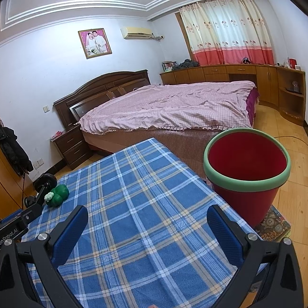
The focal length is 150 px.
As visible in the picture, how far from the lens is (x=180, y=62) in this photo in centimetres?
312.7

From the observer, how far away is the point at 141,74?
2816 millimetres

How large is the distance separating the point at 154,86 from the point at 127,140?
1.981 m

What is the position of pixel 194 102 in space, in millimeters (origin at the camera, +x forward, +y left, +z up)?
(1115, -335, 428)

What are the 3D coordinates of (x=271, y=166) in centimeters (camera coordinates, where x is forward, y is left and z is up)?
(33.2, -35.8, -3.0)

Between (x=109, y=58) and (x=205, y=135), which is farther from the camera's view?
(x=109, y=58)

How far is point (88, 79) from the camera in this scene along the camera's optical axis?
2.085 metres

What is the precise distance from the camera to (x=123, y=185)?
0.376 m

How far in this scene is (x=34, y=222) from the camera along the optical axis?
313 mm

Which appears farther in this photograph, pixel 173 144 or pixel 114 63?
pixel 114 63

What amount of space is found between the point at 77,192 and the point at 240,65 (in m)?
3.090

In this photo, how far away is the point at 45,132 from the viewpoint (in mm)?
1721

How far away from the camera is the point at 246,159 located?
41.3 centimetres

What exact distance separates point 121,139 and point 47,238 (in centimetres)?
125.5

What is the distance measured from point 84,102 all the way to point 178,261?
94.31 inches

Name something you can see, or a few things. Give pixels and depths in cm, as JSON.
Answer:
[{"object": "blue plaid tablecloth", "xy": [146, 213], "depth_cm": 27.7}]

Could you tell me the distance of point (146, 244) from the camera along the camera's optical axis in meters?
0.214
